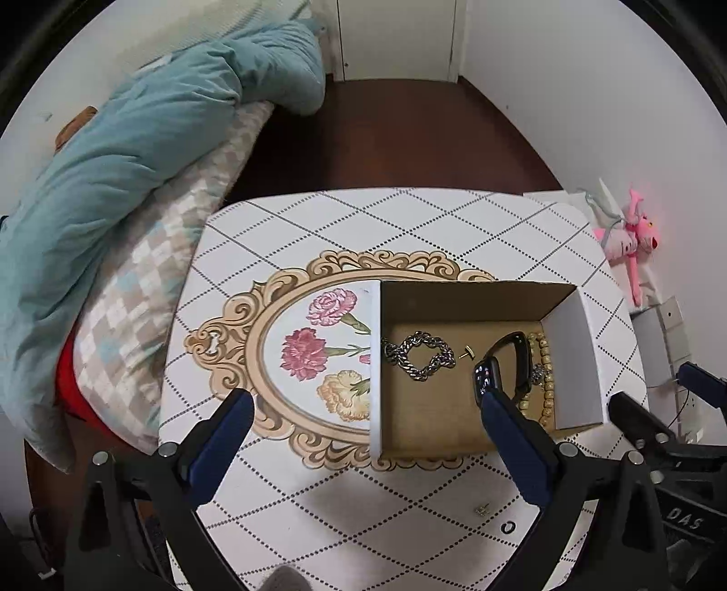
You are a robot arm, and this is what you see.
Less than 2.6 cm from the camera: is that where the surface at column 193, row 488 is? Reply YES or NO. NO
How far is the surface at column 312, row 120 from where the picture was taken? 123.7 cm
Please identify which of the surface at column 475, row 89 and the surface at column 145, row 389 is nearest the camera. the surface at column 145, row 389
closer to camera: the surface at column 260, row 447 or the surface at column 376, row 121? the surface at column 260, row 447
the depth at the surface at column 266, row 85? 48.2 cm
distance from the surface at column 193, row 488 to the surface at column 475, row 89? 216.7 cm
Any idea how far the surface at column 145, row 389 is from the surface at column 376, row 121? 146.6 cm
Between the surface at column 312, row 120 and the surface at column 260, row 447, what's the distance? 154.7 cm
